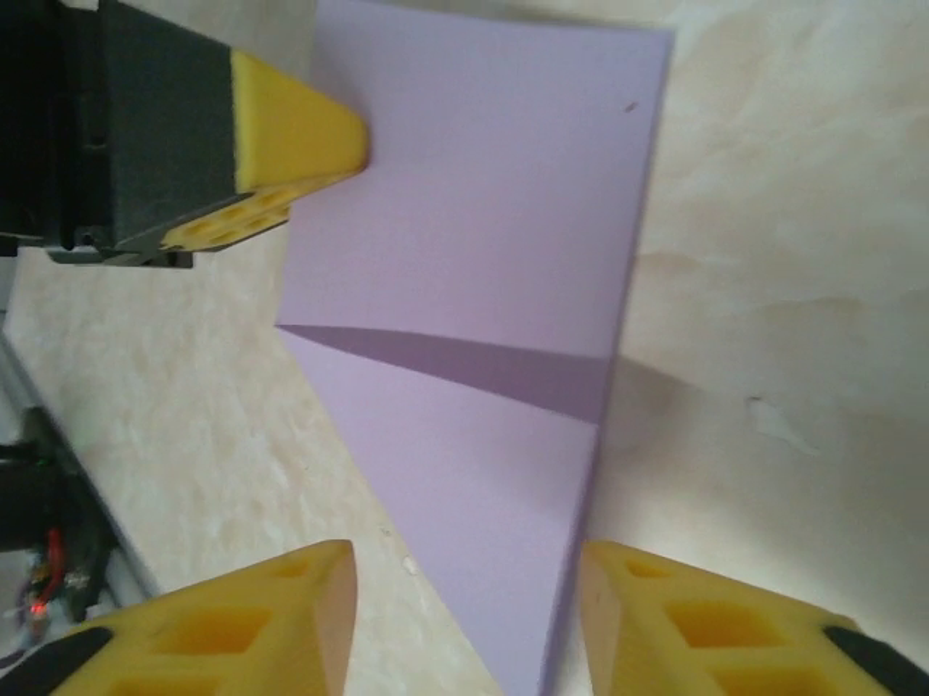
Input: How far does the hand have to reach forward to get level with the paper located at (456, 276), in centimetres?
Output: 9.3
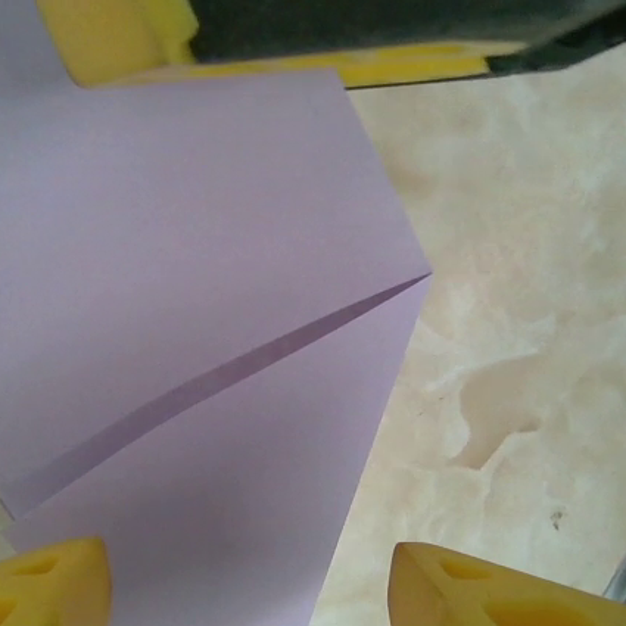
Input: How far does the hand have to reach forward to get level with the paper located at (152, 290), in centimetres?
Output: 4.2
